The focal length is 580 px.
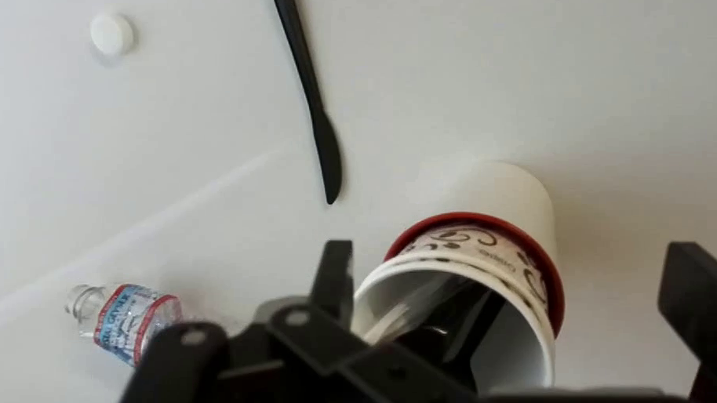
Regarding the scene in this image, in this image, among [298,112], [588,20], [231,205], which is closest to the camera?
[588,20]

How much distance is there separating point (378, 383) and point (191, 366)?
0.112 ft

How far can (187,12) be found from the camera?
15.27 inches

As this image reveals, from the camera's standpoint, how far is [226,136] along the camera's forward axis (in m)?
0.411

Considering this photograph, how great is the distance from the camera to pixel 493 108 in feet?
1.111

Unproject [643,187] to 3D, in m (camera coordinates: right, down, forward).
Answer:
(0.166, -0.008, 0.325)

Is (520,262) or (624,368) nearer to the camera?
(520,262)

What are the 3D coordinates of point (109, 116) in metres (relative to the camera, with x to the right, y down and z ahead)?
(-0.184, -0.063, 0.441)

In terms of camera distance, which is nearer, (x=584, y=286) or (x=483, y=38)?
(x=483, y=38)

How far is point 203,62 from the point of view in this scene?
397 millimetres

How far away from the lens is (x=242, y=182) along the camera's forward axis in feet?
1.378

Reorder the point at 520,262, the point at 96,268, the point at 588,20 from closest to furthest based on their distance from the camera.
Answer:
1. the point at 520,262
2. the point at 588,20
3. the point at 96,268

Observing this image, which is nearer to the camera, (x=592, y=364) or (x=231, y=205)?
(x=592, y=364)

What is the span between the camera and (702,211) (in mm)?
319

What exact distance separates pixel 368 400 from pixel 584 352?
32.8 cm

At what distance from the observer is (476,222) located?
26.3 centimetres

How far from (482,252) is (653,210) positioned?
15.4 cm

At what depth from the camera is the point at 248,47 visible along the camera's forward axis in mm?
381

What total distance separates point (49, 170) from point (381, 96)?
0.955ft

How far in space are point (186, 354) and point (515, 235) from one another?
7.09 inches

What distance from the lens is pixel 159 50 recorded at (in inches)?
15.98

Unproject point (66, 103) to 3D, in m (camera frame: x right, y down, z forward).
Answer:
(-0.220, -0.075, 0.452)

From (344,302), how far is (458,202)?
16.9 cm
